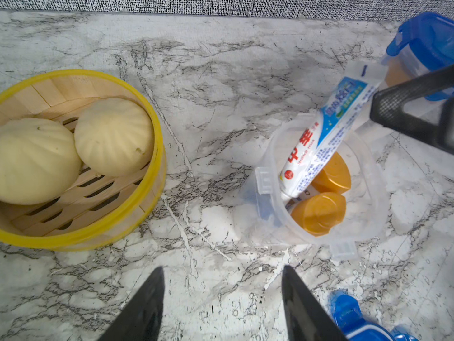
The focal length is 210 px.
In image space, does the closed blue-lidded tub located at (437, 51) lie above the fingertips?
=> Yes.
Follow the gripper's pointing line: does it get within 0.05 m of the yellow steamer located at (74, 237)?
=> No
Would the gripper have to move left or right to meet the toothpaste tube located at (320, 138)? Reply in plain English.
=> Right!
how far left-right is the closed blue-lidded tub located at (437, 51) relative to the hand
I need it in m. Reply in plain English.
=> That's 0.194 m right.
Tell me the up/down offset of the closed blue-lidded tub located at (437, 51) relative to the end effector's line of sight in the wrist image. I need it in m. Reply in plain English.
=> 0.083 m up in the tool frame.
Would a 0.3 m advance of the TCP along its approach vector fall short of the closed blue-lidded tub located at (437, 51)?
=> No
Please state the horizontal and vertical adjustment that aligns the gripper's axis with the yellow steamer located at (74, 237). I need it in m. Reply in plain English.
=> The gripper should go 0.110 m left and 0.034 m down.
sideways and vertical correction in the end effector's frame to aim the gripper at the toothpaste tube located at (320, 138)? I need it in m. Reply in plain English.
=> Shift 0.061 m right and 0.041 m up.
